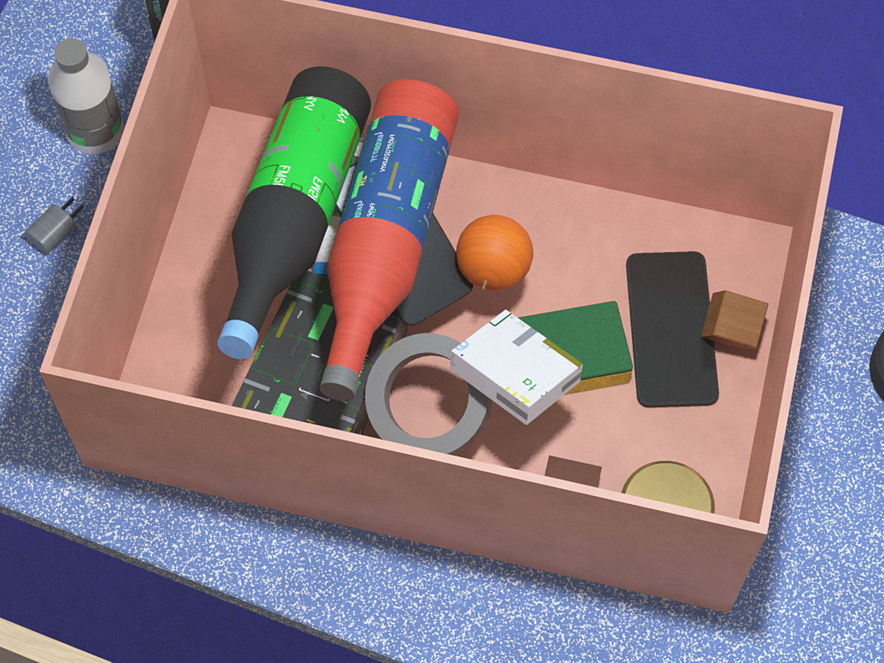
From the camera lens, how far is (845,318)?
1.869 metres

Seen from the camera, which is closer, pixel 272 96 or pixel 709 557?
pixel 709 557

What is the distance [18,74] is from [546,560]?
73.3cm

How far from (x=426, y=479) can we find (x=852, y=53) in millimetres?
1319

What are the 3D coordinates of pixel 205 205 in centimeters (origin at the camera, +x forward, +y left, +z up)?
(191.5, 23.0, 12.3)

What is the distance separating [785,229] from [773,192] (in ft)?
0.204

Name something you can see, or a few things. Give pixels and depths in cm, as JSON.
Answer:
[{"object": "block", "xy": [734, 320], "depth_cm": 180.9}]

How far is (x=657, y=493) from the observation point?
175.6 cm

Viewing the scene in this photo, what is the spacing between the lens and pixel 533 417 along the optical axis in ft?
5.530

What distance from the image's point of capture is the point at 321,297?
1.806 m

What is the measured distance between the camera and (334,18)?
5.781 ft

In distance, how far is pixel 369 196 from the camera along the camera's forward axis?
1694 millimetres

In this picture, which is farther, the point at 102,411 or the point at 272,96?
the point at 272,96

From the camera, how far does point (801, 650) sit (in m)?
1.736

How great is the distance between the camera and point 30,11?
2010 millimetres

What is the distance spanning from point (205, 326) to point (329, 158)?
0.238 metres

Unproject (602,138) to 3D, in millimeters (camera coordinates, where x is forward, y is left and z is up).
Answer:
(1840, -150, 180)

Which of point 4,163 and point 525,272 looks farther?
point 4,163
